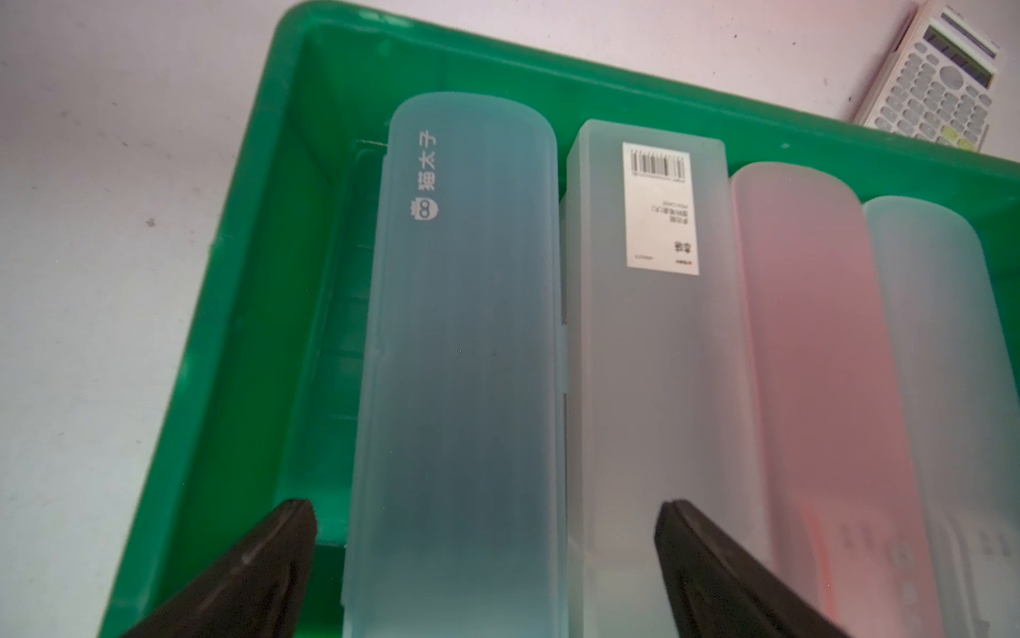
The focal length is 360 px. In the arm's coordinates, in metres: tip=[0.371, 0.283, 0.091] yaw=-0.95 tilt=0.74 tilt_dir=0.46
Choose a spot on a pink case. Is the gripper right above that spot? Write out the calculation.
Pink case: at (844, 499)
Spot straight below the gripper: (487, 498)
Gap right in the picture ≈ 0.151 m
Gap up in the picture ≈ -0.004 m
Picture right, in the arm's axes = (cos(yaw), sin(yaw)) = (cos(-0.95), sin(-0.95)) = (0.582, -0.813)
Picture up, in the arm's axes = (-sin(yaw), cos(yaw)) = (0.813, 0.582)
Move = gap right × picture right + gap up × picture up = 0.151 × (0.582, -0.813) + (-0.004) × (0.813, 0.582) = (0.085, -0.125) m
Goal = tip + move = (0.371, 0.283) + (0.085, -0.125) = (0.456, 0.158) m
Length of the move = √(0.085² + (-0.125)²) = 0.151 m
Lined up (within 0.02 m)? 0.151 ≥ 0.02, so no
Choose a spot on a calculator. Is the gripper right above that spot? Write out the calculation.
Calculator: at (922, 69)
Spot straight below the gripper: (487, 498)
Gap right in the picture ≈ 0.324 m
Gap up in the picture ≈ 0.261 m
Picture right, in the arm's axes = (cos(yaw), sin(yaw)) = (cos(-0.95), sin(-0.95)) = (0.582, -0.813)
Picture up, in the arm's axes = (-sin(yaw), cos(yaw)) = (0.813, 0.582)
Move = gap right × picture right + gap up × picture up = 0.324 × (0.582, -0.813) + 0.261 × (0.813, 0.582) = (0.401, -0.112) m
Goal = tip + move = (0.371, 0.283) + (0.401, -0.112) = (0.772, 0.171) m
Length of the move = √(0.401² + (-0.112)²) = 0.416 m
Lined up (within 0.02 m)? 0.416 ≥ 0.02, so no
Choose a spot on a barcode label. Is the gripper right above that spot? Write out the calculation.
Barcode label: at (656, 165)
Spot straight below the gripper: (487, 498)
Gap right in the picture ≈ 0.073 m
Gap up in the picture ≈ 0.128 m
Picture right, in the arm's axes = (cos(yaw), sin(yaw)) = (cos(-0.95), sin(-0.95)) = (0.582, -0.813)
Picture up, in the arm's axes = (-sin(yaw), cos(yaw)) = (0.813, 0.582)
Move = gap right × picture right + gap up × picture up = 0.073 × (0.582, -0.813) + 0.128 × (0.813, 0.582) = (0.147, 0.015) m
Goal = tip + move = (0.371, 0.283) + (0.147, 0.015) = (0.518, 0.298) m
Length of the move = √(0.147² + 0.015²) = 0.148 m
Lined up (within 0.02 m)? 0.148 ≥ 0.02, so no
